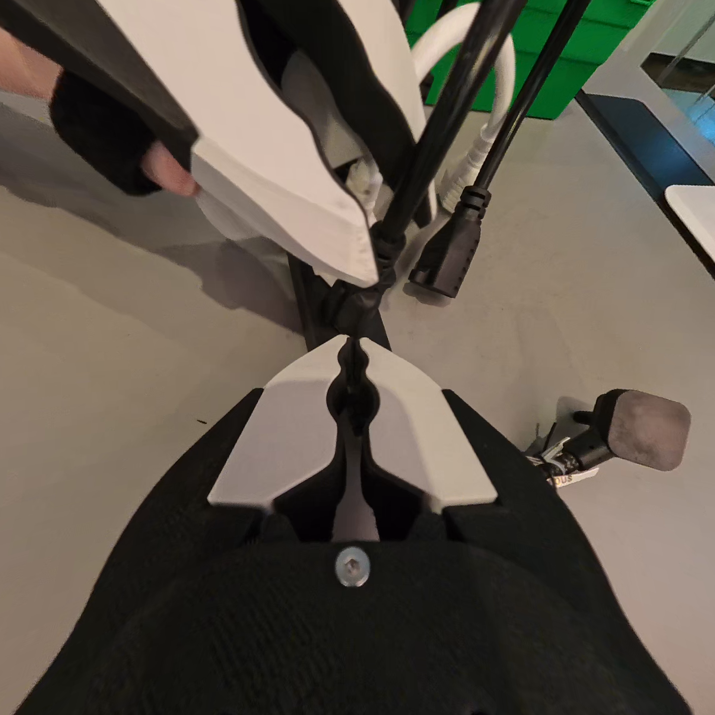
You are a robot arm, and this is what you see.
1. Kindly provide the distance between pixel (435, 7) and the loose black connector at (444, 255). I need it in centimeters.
Around 21.0cm.
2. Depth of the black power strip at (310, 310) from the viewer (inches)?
Estimated at 6.2in.
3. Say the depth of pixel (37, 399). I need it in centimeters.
Estimated at 13.8cm.
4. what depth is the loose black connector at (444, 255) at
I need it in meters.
Roughly 0.178m.
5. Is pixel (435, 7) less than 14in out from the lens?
yes
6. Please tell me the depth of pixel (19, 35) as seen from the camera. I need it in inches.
Roughly 2.1in from the viewpoint.
